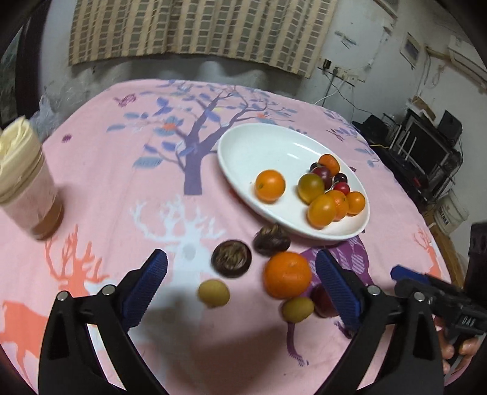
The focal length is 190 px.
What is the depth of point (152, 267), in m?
0.09
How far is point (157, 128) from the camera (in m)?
0.30
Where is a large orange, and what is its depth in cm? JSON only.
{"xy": [286, 272], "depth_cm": 14.9}
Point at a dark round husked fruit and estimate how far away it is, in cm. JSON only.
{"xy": [232, 255], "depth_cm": 16.5}
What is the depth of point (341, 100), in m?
1.04
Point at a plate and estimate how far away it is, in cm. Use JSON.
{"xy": [249, 148], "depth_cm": 30.6}
